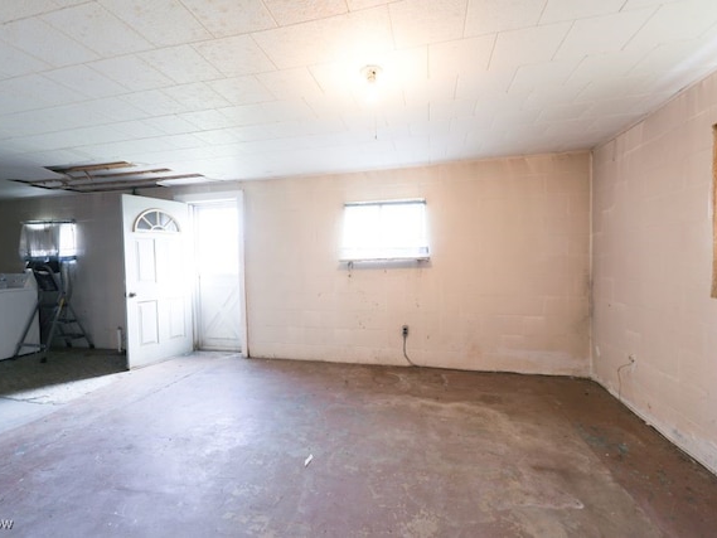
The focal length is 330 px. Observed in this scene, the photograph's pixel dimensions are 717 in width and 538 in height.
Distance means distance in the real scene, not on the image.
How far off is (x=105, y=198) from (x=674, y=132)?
21.2 ft

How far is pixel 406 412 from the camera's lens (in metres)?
2.79

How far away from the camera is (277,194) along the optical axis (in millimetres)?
4197

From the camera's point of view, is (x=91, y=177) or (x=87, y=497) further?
(x=91, y=177)

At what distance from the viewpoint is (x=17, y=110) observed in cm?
216

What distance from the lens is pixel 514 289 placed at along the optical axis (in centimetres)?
364

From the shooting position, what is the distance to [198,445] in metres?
2.30

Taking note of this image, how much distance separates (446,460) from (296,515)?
3.31ft

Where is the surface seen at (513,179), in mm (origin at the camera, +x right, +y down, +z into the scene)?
(1670, -969, 3586)

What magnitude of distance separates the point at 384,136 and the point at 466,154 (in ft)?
3.52

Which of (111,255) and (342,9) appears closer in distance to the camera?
(342,9)

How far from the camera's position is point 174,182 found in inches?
168

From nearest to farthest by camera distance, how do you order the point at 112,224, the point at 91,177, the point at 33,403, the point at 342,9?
the point at 342,9 → the point at 33,403 → the point at 91,177 → the point at 112,224

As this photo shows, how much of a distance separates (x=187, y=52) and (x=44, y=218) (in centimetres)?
535

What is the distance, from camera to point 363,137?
287cm

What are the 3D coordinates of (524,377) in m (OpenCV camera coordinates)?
(1.77, 1.16, 3.54)

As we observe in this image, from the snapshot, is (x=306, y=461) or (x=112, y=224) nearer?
(x=306, y=461)

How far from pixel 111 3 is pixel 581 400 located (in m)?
4.13

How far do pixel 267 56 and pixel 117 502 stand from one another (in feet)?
8.35

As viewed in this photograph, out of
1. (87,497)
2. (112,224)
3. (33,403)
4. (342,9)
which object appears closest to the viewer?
(342,9)

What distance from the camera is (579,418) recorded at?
105 inches

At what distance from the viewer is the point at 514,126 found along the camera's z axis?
2733 millimetres

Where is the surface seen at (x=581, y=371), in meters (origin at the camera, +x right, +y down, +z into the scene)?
(2.34, 1.08, 3.52)
